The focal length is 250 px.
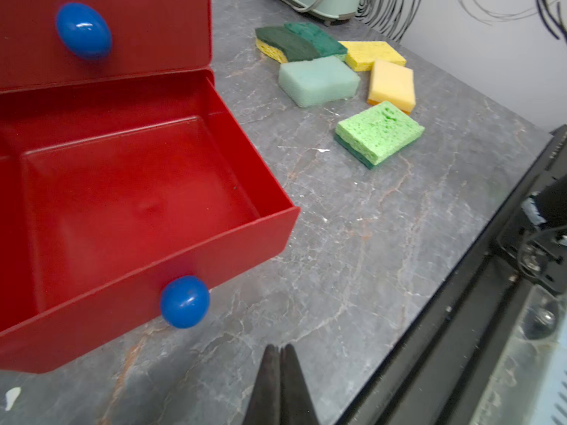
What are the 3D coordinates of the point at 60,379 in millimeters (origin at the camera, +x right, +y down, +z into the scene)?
(-142, 100, 157)

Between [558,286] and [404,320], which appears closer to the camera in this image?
[404,320]

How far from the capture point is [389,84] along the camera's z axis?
41.4 cm

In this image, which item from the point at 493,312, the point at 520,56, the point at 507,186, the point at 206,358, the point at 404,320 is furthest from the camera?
the point at 520,56

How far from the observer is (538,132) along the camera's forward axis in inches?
17.95

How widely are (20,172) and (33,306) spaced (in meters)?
0.128

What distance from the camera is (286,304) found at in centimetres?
20.9

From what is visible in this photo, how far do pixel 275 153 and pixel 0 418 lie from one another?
288 mm

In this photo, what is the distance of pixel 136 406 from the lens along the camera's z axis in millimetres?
157

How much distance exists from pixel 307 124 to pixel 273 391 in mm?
325

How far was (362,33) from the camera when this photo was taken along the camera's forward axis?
579 millimetres

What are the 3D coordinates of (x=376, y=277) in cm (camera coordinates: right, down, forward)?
(8.8, 5.7, 24.0)

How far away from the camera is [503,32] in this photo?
482 millimetres

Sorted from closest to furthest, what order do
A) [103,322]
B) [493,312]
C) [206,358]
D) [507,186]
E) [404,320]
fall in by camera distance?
[103,322] → [206,358] → [404,320] → [493,312] → [507,186]

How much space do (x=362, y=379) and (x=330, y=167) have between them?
20.8 cm

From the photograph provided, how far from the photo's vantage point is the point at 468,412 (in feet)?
0.624

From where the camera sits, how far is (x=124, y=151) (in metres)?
0.263

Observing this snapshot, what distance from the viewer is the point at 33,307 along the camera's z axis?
17.1 cm

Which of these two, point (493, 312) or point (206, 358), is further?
point (493, 312)

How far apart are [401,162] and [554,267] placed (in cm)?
18.5

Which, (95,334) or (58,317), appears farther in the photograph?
(95,334)

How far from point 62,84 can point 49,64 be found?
1.5 centimetres

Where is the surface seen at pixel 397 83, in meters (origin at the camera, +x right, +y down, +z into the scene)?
(0.189, -0.202, 0.423)
